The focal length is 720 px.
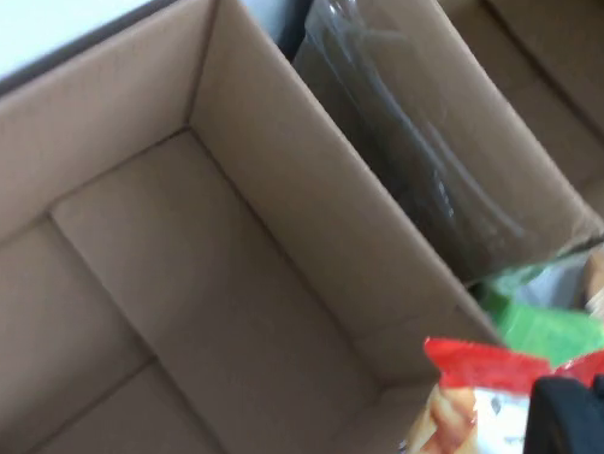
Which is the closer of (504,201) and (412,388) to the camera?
(504,201)

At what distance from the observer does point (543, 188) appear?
30.2cm

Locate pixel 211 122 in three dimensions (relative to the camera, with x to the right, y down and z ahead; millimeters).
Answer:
(-51, -59, 409)

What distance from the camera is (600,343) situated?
42.0cm

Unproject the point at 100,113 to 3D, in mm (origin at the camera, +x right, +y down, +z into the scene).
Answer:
(-93, -52, 339)

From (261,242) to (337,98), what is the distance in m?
0.097

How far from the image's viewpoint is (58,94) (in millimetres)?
301

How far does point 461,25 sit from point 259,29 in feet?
0.793

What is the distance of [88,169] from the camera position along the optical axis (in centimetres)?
39.1

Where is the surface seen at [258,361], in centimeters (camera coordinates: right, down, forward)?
(-2.5, 7.7, 41.1)

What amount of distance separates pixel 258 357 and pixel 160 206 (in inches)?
4.10

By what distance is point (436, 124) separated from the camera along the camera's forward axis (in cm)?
33.6

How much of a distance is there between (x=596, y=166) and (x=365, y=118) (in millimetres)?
216

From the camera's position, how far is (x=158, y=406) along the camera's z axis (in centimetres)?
39.1

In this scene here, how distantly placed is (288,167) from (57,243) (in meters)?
0.139

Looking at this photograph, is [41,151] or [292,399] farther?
[292,399]

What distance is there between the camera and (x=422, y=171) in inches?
14.43

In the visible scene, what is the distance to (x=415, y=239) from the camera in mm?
317

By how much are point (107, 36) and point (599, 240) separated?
0.226m

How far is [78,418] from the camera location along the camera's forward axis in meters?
0.380
